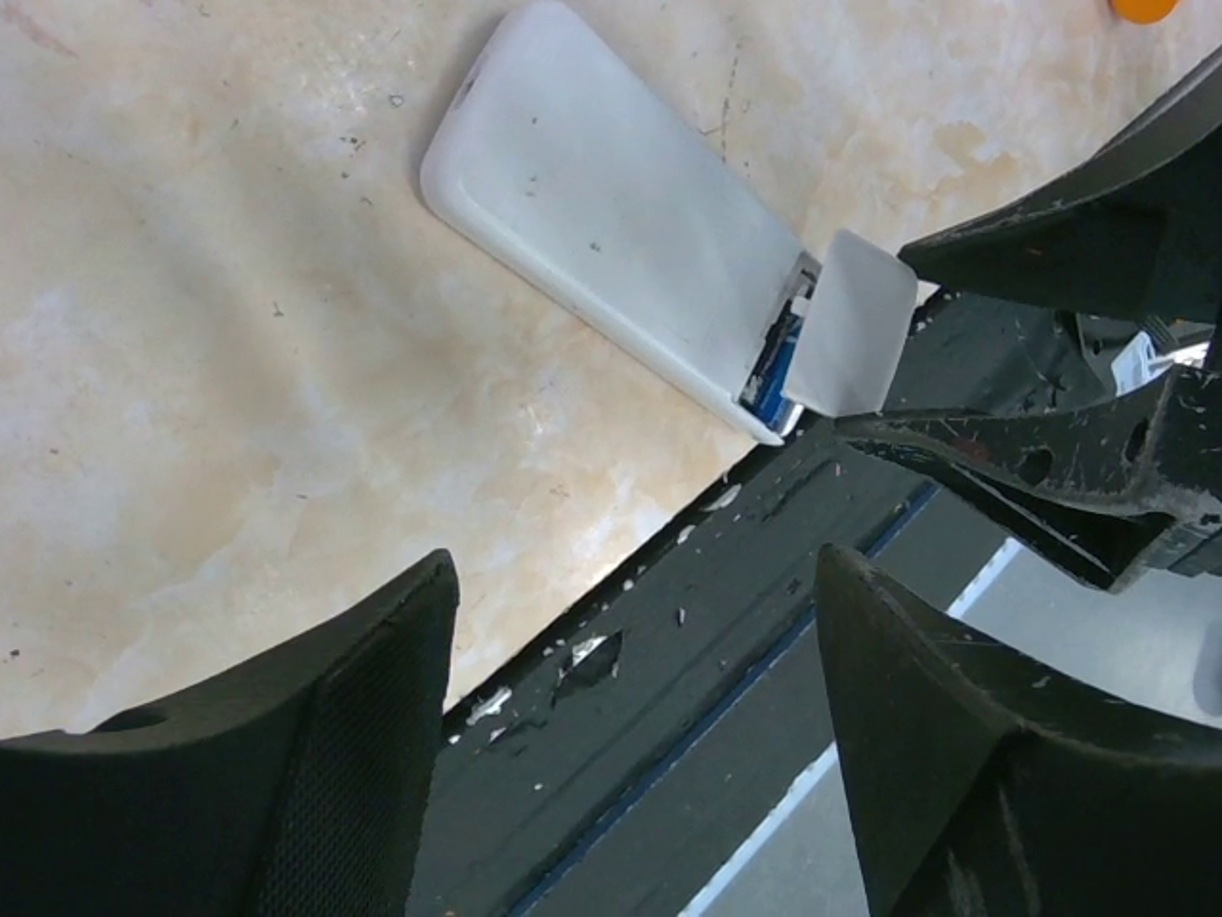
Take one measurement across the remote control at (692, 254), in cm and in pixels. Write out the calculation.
Actual size ≈ 13.5 cm
Opposite edges: (464, 83), (883, 397)
Size in pixels = √((883 − 464)² + (397 − 83)²) = 524 px
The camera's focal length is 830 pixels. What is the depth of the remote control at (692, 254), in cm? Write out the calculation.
Distance = focal length × actual size / size in pixels = 830 × 13.5 / 524 = 21.4 cm
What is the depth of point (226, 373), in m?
0.17
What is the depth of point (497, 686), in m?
0.23
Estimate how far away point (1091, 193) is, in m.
0.18
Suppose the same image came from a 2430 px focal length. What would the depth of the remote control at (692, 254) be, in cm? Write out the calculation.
Distance = focal length × actual size / size in pixels = 2430 × 13.5 / 524 = 62.6 cm
